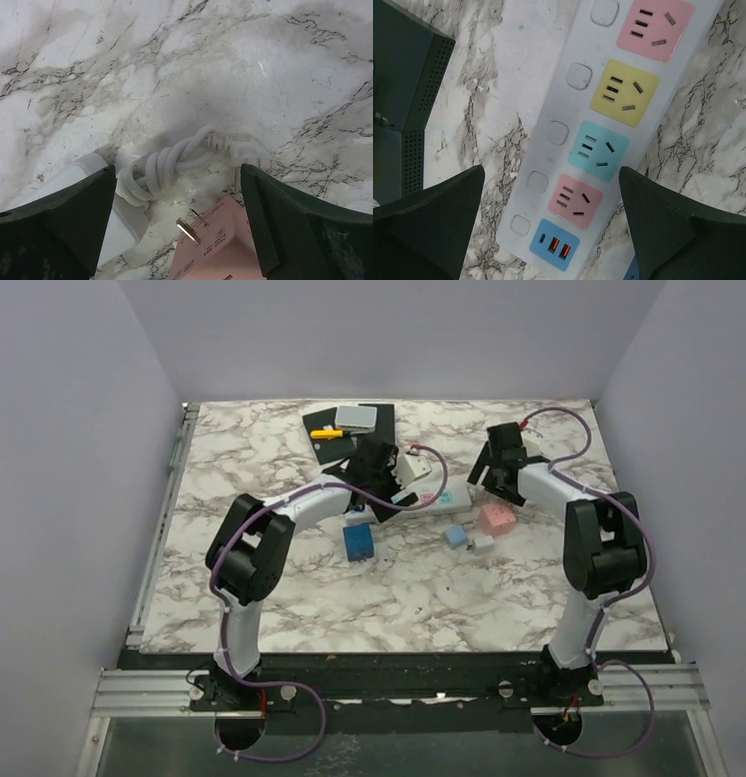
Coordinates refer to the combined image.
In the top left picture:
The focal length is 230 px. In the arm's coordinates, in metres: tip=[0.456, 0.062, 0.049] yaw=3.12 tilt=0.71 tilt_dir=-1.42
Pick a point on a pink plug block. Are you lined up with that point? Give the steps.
Pink plug block: at (233, 251)
Going straight down, the gripper lands at: (182, 166)
Offset right in the picture ≈ 0.034 m
Offset up in the picture ≈ -0.038 m
Picture right, in the arm's axes = (cos(yaw), sin(yaw)) = (cos(3.12), sin(3.12)) = (-1.000, 0.022)
Picture up, in the arm's axes = (-sin(yaw), cos(yaw)) = (-0.022, -1.000)
Move = offset right × picture right + offset up × picture up = 0.034 × (-1.000, 0.022) + (-0.038) × (-0.022, -1.000) = (-0.033, 0.039) m
Target = tip + move = (0.456, 0.062) + (-0.033, 0.039) = (0.423, 0.101) m
Length of the move = √((-0.033)² + 0.039²) = 0.051 m
Lined up (within 0.02 m)? 0.051 ≥ 0.02, so no
